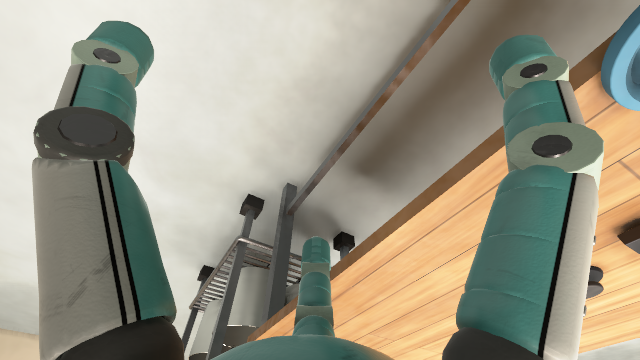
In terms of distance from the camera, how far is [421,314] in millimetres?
808

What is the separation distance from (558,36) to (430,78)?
457 mm

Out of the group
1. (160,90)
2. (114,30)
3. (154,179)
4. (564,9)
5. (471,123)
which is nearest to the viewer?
(114,30)

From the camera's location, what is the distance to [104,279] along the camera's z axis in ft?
0.16

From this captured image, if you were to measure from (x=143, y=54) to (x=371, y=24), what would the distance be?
1100 millimetres

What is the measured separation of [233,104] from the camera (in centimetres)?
125.7

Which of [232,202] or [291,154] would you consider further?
[232,202]

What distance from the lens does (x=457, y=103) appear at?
123.7cm

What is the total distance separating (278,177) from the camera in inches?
60.69

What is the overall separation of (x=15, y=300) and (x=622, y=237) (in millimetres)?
4046

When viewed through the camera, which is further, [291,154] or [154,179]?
[154,179]

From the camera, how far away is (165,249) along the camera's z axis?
6.613 feet

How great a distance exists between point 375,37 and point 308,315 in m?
1.12

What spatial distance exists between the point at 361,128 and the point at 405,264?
582 millimetres

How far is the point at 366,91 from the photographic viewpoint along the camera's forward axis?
3.959ft

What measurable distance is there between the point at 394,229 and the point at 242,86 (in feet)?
3.06

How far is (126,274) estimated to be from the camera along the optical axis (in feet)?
0.17

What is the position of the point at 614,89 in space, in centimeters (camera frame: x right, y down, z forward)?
(34.7, -10.7, 33.6)

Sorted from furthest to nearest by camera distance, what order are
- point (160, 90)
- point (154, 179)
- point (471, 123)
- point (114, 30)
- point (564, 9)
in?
point (154, 179), point (471, 123), point (160, 90), point (564, 9), point (114, 30)

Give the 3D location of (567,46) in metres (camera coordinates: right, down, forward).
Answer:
(0.932, -0.502, 1.075)

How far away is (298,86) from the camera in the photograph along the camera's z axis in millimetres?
1197

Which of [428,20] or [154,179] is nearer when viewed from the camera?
[428,20]

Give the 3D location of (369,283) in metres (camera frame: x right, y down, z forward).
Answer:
(0.121, 0.252, 0.696)
